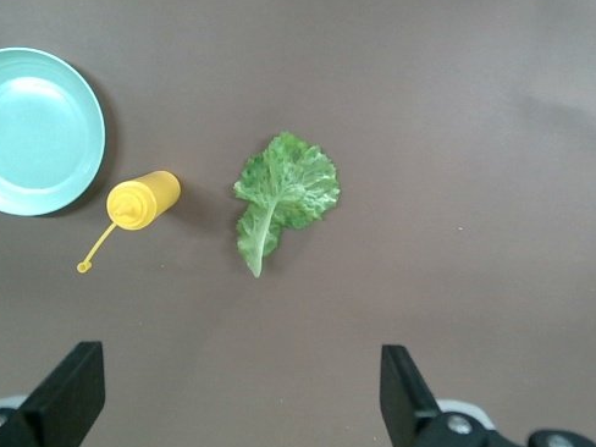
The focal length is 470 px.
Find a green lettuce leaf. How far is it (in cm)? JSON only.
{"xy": [290, 187], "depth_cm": 57.2}
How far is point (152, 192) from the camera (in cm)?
47.0
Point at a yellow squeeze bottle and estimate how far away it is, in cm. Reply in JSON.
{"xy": [137, 200], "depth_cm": 44.2}
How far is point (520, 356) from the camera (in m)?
0.615
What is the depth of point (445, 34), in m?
0.570
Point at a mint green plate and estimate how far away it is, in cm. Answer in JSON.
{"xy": [21, 120], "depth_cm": 57.6}
